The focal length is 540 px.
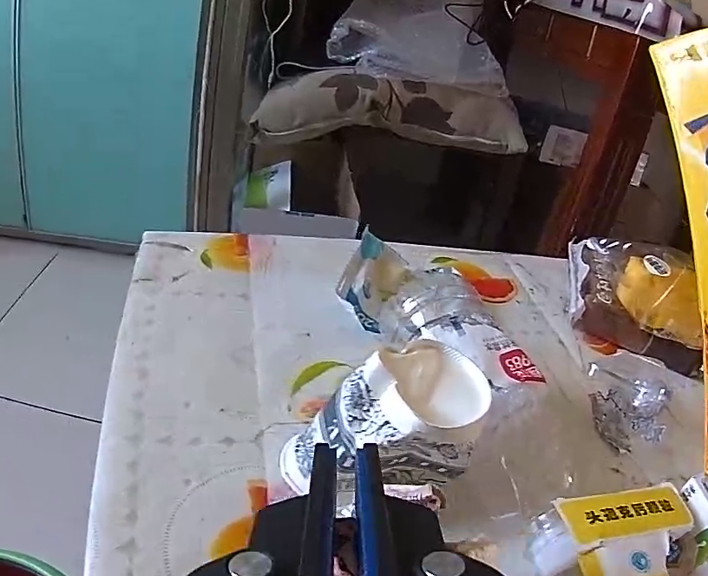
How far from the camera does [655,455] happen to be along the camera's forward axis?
0.962ft

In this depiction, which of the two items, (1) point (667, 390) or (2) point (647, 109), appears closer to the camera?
(1) point (667, 390)

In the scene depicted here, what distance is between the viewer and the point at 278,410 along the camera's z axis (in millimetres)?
274

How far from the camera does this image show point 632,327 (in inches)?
14.65

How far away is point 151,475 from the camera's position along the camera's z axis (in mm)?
224

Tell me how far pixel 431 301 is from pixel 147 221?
37.19 inches

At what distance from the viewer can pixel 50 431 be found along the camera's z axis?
71.8 centimetres

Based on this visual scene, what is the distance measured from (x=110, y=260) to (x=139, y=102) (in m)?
0.369

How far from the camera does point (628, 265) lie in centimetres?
36.6

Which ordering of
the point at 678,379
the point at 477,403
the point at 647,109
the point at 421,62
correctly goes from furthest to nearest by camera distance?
the point at 421,62 → the point at 647,109 → the point at 678,379 → the point at 477,403

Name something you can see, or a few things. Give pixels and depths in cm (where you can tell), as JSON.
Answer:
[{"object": "clear plastic bottle", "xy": [429, 310]}, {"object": "paper cup", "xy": [438, 383], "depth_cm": 21.1}, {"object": "crumpled foil wrapper", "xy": [627, 410], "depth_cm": 30.4}, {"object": "yellow box", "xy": [627, 544], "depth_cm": 17.7}, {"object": "table", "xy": [169, 406], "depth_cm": 26.1}]

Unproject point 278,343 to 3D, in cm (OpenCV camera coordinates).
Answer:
(-4.6, 3.3, 31.8)

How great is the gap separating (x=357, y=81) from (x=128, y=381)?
749 millimetres

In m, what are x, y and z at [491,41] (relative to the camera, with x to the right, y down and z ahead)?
(0.360, -0.652, 1.268)

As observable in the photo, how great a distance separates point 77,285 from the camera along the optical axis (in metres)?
1.022

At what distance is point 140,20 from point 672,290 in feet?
3.098

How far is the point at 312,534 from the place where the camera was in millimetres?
83

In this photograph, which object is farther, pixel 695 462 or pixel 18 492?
pixel 18 492
